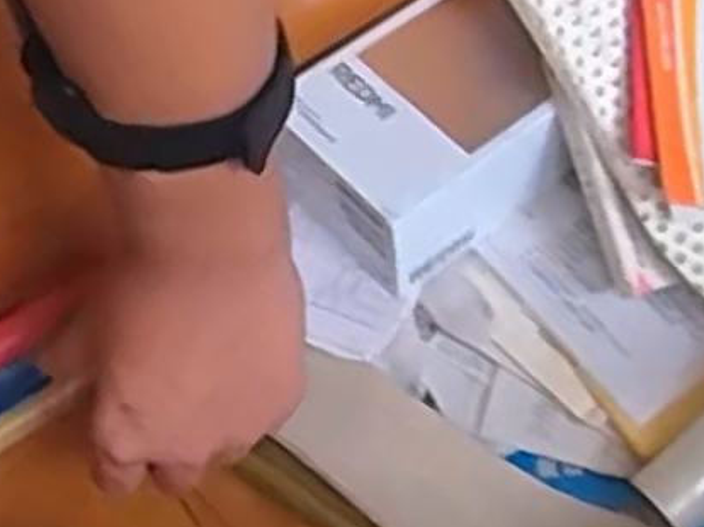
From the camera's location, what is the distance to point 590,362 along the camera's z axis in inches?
21.73

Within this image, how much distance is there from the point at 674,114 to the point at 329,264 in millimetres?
172

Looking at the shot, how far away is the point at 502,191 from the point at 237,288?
0.19 metres

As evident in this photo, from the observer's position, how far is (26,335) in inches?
22.93

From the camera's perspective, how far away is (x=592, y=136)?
0.54 metres

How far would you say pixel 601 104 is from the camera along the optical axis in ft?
1.77

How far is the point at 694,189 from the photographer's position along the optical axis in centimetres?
50.9

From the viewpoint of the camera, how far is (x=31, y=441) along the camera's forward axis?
58.8 cm

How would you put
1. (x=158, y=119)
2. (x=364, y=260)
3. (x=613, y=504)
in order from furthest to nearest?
(x=364, y=260) → (x=613, y=504) → (x=158, y=119)

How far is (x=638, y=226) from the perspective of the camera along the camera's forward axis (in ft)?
1.75

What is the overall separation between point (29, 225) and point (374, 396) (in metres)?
0.17

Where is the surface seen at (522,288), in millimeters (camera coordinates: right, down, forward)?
(81, 12, 578)

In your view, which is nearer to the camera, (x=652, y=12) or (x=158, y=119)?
(x=158, y=119)

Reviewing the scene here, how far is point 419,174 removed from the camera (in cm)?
54.9

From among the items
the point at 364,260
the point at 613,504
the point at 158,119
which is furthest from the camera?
the point at 364,260

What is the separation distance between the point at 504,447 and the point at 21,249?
0.781 feet

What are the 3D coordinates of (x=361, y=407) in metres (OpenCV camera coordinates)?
(0.004, 0.065, 0.558)

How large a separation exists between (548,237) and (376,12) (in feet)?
0.46

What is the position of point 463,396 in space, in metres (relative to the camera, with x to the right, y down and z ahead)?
(0.052, 0.062, 0.565)

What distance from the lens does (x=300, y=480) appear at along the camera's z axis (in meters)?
0.53

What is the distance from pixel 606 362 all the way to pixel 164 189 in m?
0.25

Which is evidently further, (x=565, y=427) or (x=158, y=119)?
(x=565, y=427)
